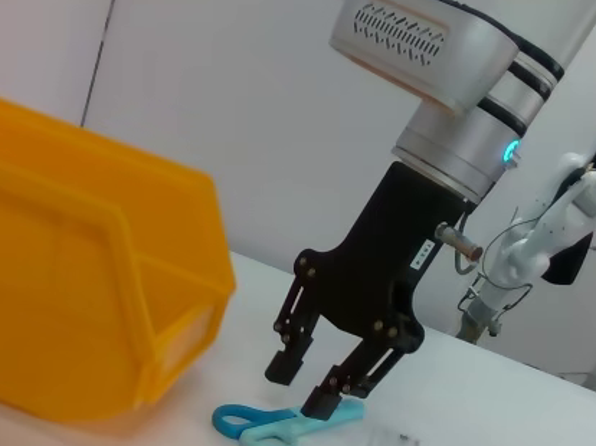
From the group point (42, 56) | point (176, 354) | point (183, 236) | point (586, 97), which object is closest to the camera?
point (176, 354)

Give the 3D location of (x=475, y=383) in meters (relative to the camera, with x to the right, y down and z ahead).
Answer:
(0.137, 0.124, 0.677)

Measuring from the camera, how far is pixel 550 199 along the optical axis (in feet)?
6.59

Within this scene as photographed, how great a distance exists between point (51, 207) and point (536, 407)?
1.403 ft

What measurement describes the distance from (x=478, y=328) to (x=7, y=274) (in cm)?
169.7

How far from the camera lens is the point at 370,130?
2.630ft

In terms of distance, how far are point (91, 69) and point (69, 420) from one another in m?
0.48

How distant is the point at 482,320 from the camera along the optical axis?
1.95m

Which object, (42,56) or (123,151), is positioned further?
(42,56)

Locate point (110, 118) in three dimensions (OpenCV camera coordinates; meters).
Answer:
(-0.182, -0.101, 0.855)

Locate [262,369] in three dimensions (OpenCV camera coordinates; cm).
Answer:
(-2.3, 9.6, 57.3)

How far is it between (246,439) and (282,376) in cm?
5.8

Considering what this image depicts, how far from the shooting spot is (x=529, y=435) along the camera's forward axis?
610 millimetres

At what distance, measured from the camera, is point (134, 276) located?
391 mm

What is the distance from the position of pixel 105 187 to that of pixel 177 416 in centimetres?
14.2

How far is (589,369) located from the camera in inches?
94.01

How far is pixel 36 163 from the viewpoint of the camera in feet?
1.72

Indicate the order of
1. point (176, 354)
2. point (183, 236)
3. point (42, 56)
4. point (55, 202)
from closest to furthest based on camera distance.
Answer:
point (55, 202)
point (176, 354)
point (183, 236)
point (42, 56)

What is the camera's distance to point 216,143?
2.741ft

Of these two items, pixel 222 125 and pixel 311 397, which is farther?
pixel 222 125

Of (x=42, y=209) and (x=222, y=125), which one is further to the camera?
(x=222, y=125)

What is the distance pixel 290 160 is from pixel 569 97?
1.67 metres

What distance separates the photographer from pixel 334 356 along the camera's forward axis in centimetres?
63.6
